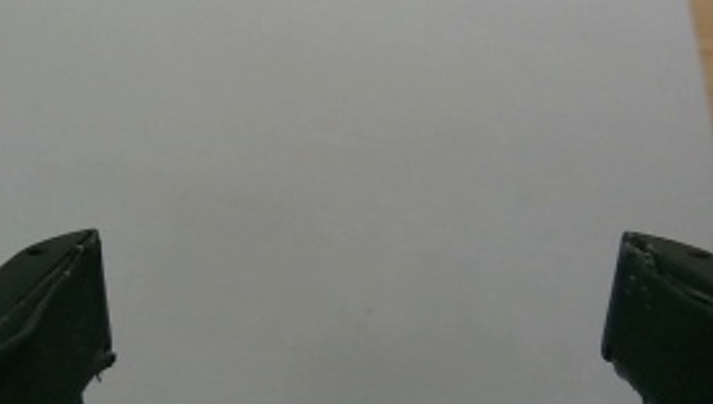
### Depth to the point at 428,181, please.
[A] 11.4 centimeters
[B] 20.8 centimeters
[B]

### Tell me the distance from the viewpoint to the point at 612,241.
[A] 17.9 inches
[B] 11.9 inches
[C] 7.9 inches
[C]

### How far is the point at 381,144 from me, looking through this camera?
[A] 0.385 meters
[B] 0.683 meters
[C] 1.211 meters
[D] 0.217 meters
[D]

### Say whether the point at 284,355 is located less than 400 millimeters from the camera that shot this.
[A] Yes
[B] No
[A]

